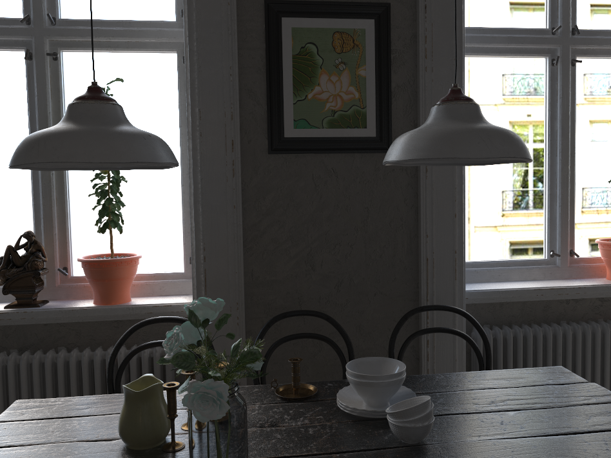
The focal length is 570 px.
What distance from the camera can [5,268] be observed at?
2500 millimetres

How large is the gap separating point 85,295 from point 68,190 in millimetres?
494

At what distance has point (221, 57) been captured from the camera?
89.7 inches

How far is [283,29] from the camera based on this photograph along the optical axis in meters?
2.31

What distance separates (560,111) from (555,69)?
22 cm

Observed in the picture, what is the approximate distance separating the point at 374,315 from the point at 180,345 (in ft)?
4.30

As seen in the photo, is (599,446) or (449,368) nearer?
(599,446)

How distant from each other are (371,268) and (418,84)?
2.64 feet

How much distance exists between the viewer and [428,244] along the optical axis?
2.41 metres

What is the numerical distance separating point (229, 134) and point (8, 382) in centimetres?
143

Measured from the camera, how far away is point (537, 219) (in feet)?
21.8

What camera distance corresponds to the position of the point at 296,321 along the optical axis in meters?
2.41

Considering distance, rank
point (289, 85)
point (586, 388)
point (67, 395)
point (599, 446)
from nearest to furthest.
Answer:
point (599, 446) < point (586, 388) < point (289, 85) < point (67, 395)

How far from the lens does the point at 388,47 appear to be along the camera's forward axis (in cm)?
236

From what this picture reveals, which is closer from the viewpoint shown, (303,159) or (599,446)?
(599,446)

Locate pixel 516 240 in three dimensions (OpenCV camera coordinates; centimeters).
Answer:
(248, 14, 662)

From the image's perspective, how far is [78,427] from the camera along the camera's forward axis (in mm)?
1654

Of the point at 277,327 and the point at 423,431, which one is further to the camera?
the point at 277,327

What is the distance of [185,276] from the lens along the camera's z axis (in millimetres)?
2744

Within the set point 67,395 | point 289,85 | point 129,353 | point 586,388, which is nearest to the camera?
point 586,388

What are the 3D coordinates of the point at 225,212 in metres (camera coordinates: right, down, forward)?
(-0.32, -0.07, 2.32)

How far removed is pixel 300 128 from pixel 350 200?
36cm

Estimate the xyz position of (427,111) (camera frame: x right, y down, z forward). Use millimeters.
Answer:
(512, -492, 2373)
